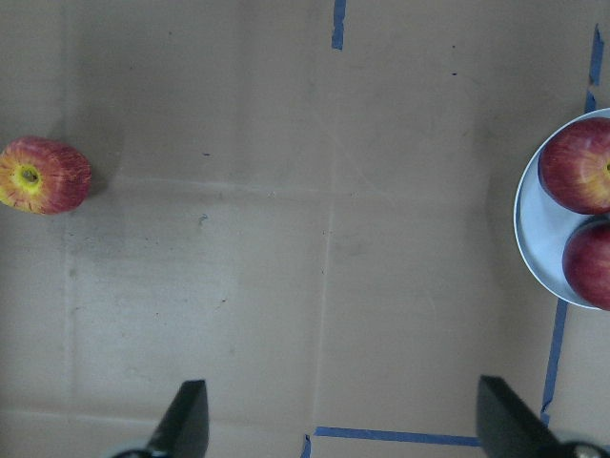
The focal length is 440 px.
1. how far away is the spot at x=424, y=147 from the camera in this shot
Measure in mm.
411 mm
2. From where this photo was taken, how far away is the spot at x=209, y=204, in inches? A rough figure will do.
17 in
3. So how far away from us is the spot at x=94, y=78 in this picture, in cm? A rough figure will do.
41 cm
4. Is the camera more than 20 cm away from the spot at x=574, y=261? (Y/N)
Y
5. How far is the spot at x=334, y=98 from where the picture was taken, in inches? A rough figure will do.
16 in
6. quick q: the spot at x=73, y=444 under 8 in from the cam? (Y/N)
N
